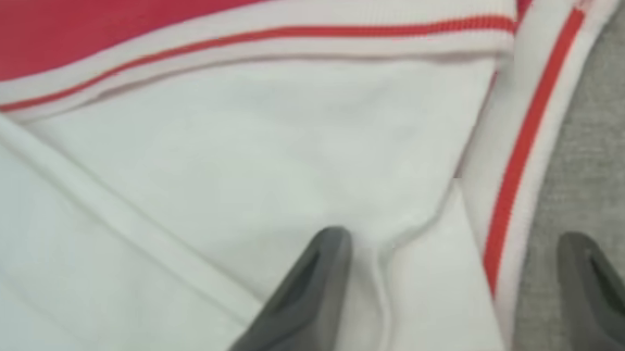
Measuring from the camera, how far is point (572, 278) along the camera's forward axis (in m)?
0.083

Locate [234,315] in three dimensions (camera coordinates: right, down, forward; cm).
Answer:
(-1.4, 2.6, 10.5)

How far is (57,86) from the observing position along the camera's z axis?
14.3 centimetres

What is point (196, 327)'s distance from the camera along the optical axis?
0.355 feet

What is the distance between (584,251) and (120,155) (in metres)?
0.098

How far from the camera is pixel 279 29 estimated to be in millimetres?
119

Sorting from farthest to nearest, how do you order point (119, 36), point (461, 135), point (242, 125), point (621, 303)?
1. point (119, 36)
2. point (242, 125)
3. point (461, 135)
4. point (621, 303)

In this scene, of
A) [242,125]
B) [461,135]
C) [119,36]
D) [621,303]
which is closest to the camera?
[621,303]

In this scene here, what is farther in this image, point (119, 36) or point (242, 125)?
point (119, 36)

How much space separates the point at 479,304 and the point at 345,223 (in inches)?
1.20

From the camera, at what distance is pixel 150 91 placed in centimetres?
13.0

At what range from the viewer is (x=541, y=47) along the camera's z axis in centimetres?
10.5

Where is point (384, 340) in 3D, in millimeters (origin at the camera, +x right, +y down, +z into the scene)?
(12, 28, 91)

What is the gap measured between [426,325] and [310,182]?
3.7 centimetres

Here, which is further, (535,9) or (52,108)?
(52,108)

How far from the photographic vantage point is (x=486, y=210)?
0.098 metres

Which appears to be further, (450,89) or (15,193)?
(15,193)

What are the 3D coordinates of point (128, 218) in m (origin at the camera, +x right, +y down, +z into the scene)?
(-0.036, 0.009, 0.121)

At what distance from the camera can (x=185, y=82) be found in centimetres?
12.7

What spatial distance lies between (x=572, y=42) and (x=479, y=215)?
42 millimetres

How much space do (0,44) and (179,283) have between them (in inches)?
3.34

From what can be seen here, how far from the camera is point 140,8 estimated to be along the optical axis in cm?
14.0

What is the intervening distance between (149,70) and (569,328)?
104mm
